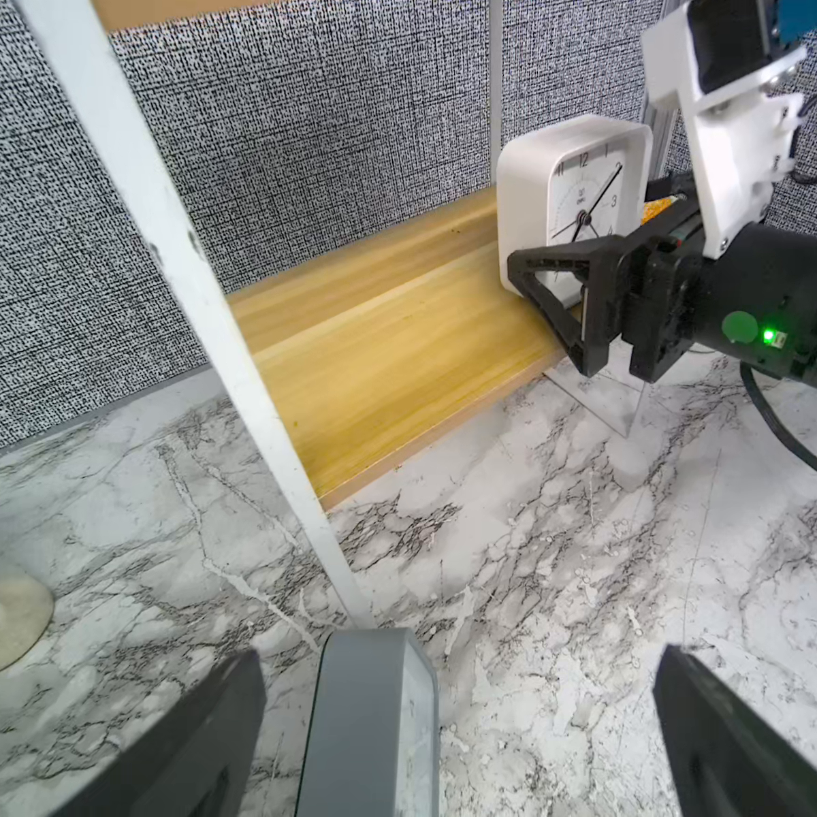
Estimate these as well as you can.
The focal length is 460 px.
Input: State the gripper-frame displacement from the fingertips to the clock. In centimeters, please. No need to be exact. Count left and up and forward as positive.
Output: -7, 9, 22
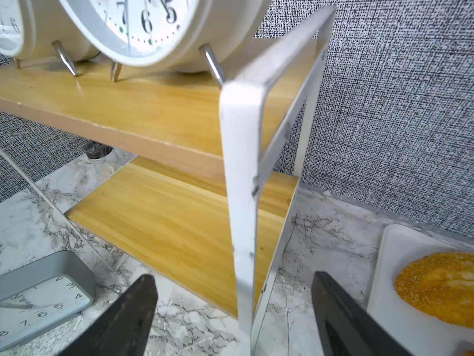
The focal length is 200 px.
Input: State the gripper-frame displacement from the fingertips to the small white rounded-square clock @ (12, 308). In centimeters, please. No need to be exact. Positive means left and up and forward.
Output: 32, -20, 11
